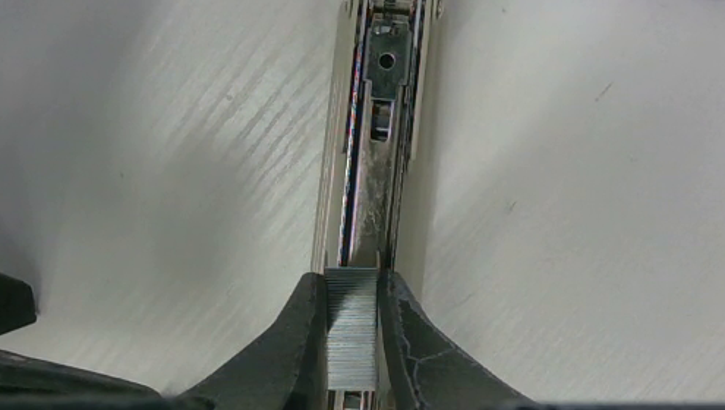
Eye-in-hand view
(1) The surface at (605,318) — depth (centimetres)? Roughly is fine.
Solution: Approx. 19 centimetres.
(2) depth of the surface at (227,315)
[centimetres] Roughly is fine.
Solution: Approx. 20 centimetres.
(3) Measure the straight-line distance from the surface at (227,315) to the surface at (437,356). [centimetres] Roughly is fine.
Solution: Approx. 12 centimetres.
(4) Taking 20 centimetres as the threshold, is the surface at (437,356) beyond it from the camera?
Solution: Nope.
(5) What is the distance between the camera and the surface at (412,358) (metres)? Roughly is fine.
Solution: Approx. 0.09 metres.
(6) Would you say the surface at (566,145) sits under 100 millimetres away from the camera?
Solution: Nope.
